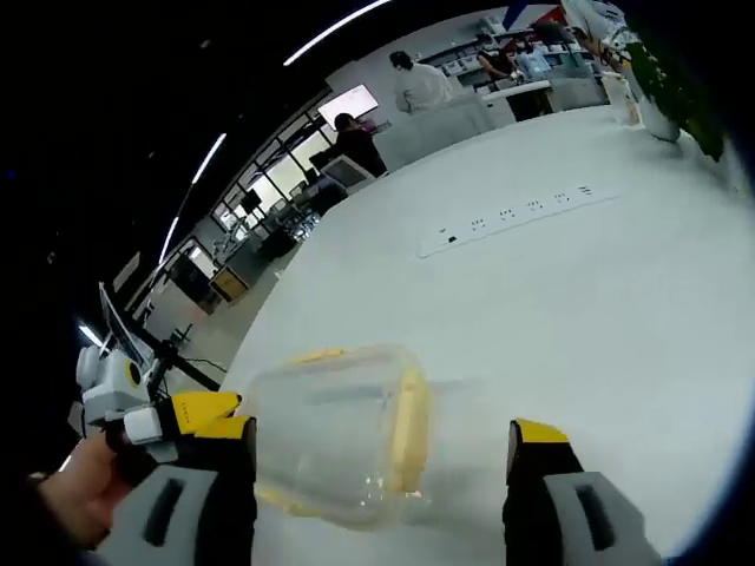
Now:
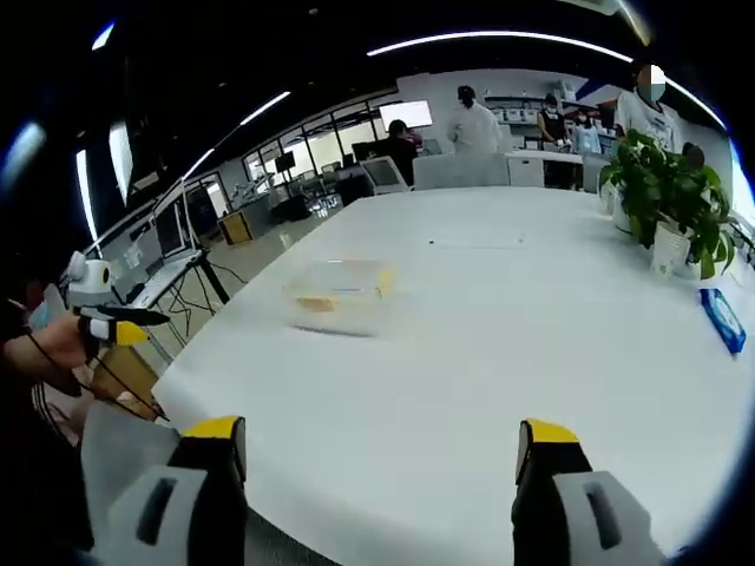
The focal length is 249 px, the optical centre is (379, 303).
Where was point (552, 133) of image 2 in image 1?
[502, 69]
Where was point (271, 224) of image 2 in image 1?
[262, 266]
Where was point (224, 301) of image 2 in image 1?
[215, 389]
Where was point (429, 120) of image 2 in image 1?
[375, 102]
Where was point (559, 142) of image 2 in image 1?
[513, 75]
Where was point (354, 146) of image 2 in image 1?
[312, 160]
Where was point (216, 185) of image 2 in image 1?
[197, 249]
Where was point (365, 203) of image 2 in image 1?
[337, 210]
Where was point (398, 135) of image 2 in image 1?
[347, 128]
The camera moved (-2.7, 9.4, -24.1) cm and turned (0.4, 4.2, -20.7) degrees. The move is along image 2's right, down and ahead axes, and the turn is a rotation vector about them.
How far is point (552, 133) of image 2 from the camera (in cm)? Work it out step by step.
In image 1: (502, 69)
Lens distortion: too large to triangulate
Depth by eye ≈ 240.8 cm
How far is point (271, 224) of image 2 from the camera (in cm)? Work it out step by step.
In image 1: (262, 266)
Lens distortion: too large to triangulate
Depth by eye ≈ 490.2 cm
